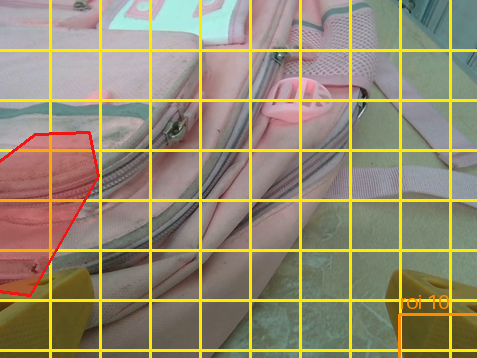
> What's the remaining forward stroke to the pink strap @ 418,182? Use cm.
About 9.5 centimeters, forward only.
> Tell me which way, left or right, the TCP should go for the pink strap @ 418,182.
Confirmed: right.
